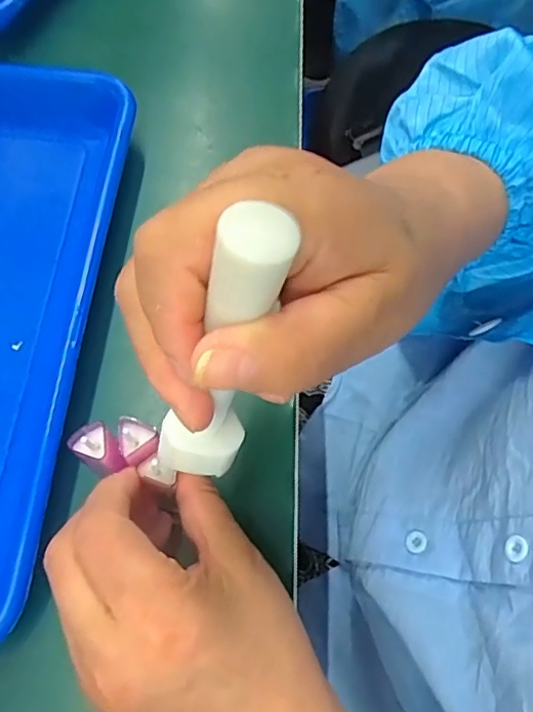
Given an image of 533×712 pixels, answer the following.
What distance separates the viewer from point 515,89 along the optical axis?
0.801ft

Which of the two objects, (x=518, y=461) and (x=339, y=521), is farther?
(x=339, y=521)

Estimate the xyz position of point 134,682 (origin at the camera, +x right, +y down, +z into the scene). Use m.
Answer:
(-0.042, 0.104, 0.181)

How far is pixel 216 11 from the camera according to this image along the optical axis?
42.1cm

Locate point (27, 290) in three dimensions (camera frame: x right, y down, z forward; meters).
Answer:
(-0.136, -0.037, 0.330)

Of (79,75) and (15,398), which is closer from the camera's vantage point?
(15,398)

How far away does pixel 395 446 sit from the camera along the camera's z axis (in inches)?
14.73

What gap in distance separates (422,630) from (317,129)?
56.2 cm

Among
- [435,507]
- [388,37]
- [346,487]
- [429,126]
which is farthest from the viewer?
[388,37]

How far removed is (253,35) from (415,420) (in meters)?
0.285

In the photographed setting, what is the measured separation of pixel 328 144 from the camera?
691 mm

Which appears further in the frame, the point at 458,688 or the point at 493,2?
the point at 493,2

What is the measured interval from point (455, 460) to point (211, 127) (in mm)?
258

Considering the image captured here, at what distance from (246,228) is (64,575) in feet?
0.479

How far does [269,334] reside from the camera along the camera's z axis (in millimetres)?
149

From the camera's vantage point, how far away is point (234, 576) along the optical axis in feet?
0.696

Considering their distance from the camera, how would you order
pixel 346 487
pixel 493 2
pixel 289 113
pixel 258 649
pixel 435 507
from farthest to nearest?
pixel 493 2 > pixel 346 487 > pixel 289 113 > pixel 435 507 > pixel 258 649

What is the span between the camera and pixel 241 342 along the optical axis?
0.487 feet

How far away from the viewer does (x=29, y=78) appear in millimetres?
366

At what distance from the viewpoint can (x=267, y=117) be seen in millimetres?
384

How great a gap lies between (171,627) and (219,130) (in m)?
0.305

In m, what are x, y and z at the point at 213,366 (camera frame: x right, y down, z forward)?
(-0.014, 0.003, 0.149)
